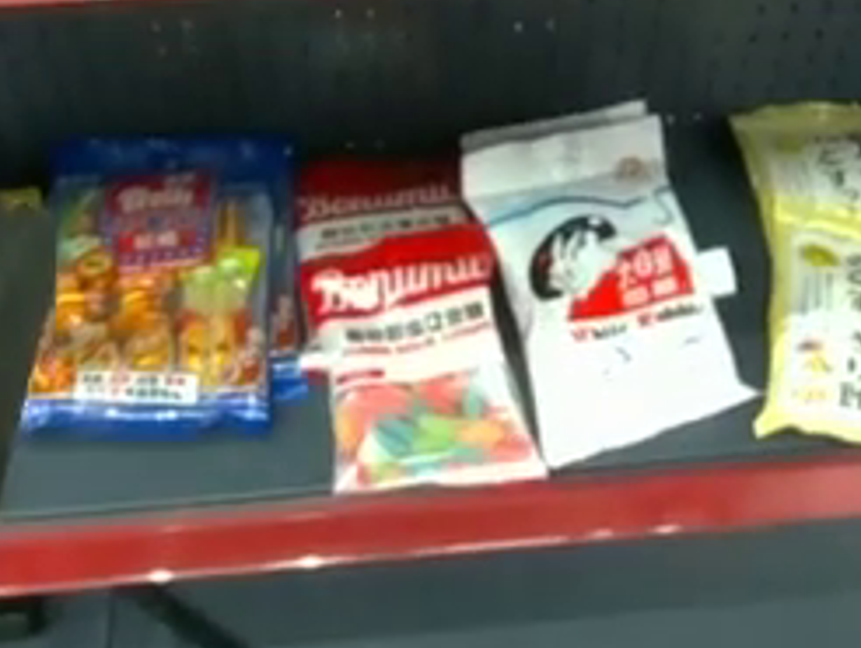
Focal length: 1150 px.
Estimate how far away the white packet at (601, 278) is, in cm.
77.2
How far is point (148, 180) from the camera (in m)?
0.787
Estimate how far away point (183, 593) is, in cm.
105.8
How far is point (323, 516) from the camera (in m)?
0.678
